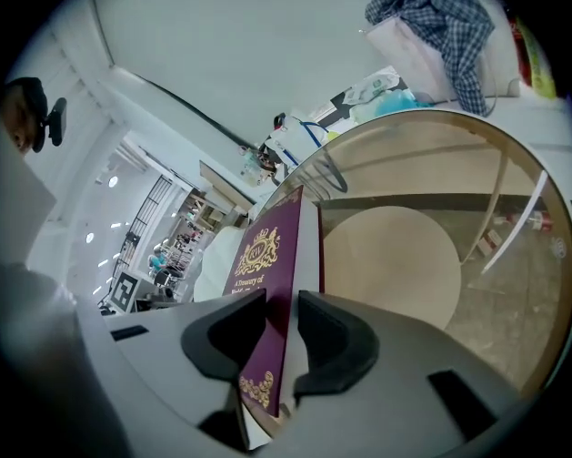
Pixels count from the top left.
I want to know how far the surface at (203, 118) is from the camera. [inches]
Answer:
35.8 inches
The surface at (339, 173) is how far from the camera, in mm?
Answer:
517 millimetres
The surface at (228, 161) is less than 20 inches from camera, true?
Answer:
no
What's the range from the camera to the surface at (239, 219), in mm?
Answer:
2071 millimetres
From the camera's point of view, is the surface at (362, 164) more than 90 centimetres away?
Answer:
no
